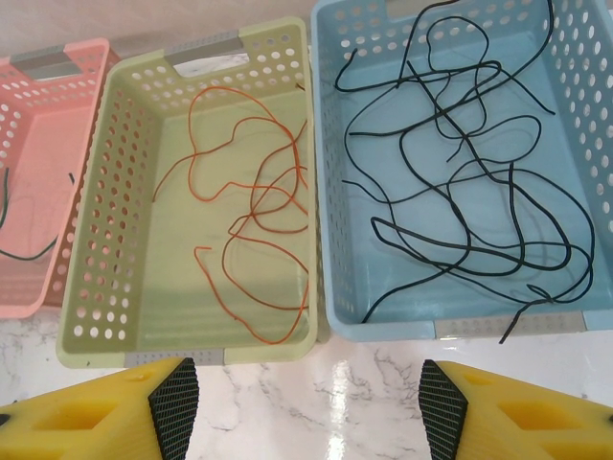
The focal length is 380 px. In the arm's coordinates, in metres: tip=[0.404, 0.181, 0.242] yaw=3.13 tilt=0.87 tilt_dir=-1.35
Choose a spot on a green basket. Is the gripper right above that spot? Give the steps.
Green basket: at (96, 240)
Going straight down, the gripper lands at: (383, 382)
Error right in the image: about -0.239 m
Error up in the image: about 0.116 m
Image right, in the arm's axes = (cos(yaw), sin(yaw)) = (cos(3.13), sin(3.13)) = (-1.000, 0.012)
Image up, in the arm's axes = (-sin(yaw), cos(yaw)) = (-0.012, -1.000)
Move = error right * image right + error up * image up = -0.239 * (-1.000, 0.012) + 0.116 * (-0.012, -1.000) = (0.238, -0.119) m
New position = tip + move = (0.404, 0.181) + (0.238, -0.119) = (0.642, 0.062) m
Length of the move = sqrt(0.238^2 + (-0.119)^2) = 0.266 m
Lined up (within 0.02 m)? 0.266 >= 0.02, so no
